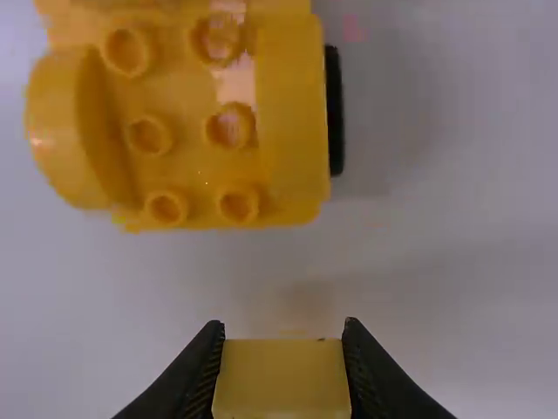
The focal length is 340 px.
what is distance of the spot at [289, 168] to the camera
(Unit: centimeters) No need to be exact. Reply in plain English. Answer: Looking through the camera, the spot at [289, 168] is about 6 centimeters away.
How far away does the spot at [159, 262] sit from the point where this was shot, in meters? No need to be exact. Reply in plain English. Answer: The range from the camera to the spot at [159, 262] is 0.11 meters.
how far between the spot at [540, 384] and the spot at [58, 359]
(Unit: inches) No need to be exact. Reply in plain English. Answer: A straight line from the spot at [540, 384] to the spot at [58, 359] would be 7 inches long.
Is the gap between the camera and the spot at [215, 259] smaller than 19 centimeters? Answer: Yes
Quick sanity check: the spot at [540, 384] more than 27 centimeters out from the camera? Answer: No
